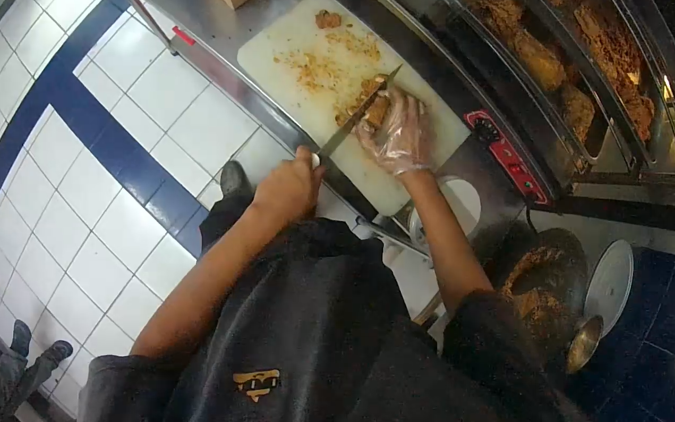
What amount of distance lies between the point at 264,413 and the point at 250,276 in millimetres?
190

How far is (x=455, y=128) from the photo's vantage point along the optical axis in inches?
22.54

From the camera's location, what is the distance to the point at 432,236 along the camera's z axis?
489mm

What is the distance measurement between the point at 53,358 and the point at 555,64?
7.460ft

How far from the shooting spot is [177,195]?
4.185 ft

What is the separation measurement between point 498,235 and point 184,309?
635 millimetres

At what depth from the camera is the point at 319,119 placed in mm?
531

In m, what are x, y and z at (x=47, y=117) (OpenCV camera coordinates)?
(-1.370, -0.453, 1.060)

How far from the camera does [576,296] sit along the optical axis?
64.0cm

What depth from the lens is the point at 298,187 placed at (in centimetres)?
43.7

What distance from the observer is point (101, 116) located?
116.1 cm

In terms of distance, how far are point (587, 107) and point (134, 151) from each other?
5.018ft

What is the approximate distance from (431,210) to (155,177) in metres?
1.19

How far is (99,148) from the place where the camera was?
116.3 cm

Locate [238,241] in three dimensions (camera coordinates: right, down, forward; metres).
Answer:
(-0.116, 0.036, 0.373)

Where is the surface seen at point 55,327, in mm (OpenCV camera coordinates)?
(-1476, 653, 1180)

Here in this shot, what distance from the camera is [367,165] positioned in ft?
1.81
